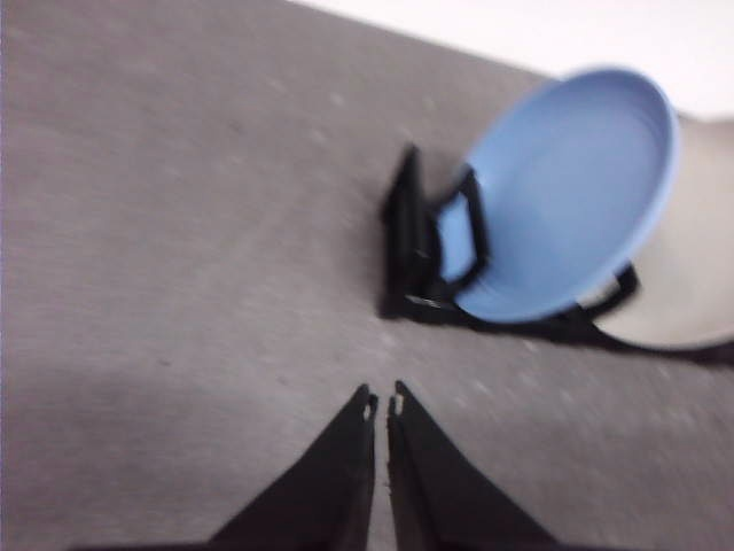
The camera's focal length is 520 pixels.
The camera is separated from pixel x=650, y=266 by 17.1 inches.
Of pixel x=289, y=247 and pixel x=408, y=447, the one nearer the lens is pixel x=408, y=447.
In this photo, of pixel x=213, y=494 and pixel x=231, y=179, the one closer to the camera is pixel x=213, y=494.
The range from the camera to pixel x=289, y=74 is 22.0 inches.
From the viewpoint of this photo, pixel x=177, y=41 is 21.0 inches away.
